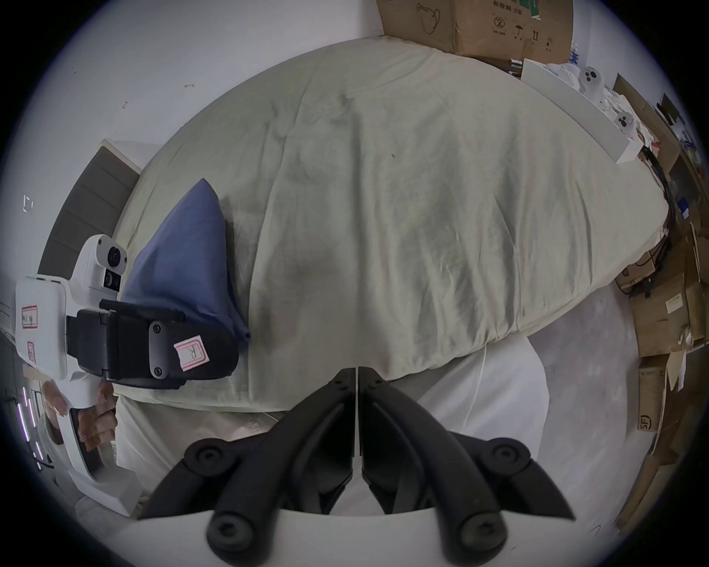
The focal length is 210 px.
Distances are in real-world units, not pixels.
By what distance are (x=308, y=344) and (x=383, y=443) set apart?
9.6 centimetres

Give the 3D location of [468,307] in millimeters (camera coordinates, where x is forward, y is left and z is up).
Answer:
(130, -78, -16)

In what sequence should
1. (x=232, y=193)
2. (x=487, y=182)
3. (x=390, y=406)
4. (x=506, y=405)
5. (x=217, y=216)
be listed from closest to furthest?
(x=390, y=406) → (x=506, y=405) → (x=487, y=182) → (x=217, y=216) → (x=232, y=193)

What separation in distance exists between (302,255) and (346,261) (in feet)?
0.130

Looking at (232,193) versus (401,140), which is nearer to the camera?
(401,140)

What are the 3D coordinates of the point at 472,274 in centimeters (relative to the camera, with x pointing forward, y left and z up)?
(13.5, -8.4, 0.7)

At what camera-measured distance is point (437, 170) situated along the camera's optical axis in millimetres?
166

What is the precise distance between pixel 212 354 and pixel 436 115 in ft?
1.086

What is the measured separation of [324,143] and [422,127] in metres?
0.115

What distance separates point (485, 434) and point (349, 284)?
0.145m

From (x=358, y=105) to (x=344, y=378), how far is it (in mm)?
325

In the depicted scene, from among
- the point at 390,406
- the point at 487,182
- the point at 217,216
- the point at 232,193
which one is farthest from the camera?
the point at 232,193

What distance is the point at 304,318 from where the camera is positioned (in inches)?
6.10

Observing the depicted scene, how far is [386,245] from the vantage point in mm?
155

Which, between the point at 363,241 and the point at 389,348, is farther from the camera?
the point at 363,241

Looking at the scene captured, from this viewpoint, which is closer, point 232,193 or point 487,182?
point 487,182

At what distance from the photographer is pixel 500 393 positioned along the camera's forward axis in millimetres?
110

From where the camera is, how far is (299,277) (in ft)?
0.543

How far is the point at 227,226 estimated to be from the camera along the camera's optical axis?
0.208 m

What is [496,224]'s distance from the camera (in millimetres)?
139

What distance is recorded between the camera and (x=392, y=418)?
2.48 inches

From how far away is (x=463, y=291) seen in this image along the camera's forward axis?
0.133 m

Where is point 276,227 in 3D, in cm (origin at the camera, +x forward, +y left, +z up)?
(18.6, 7.5, 5.3)
